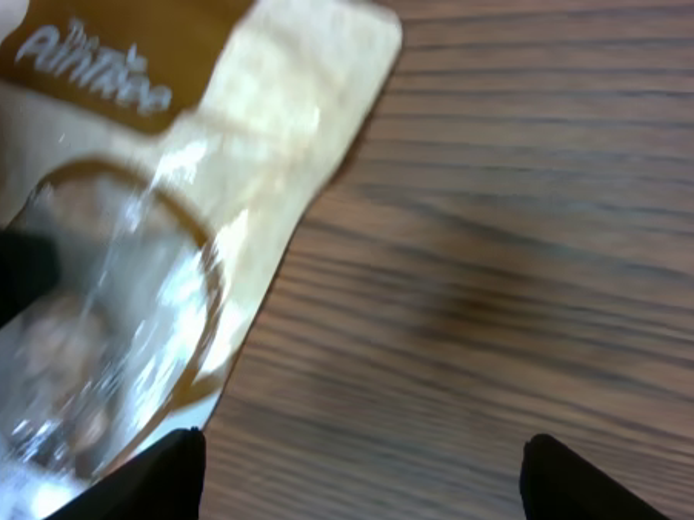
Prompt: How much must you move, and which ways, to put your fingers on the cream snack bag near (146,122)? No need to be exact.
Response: Left 7 centimeters, then up 5 centimeters, then forward 9 centimeters.

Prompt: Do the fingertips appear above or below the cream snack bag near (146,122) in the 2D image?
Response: Below.

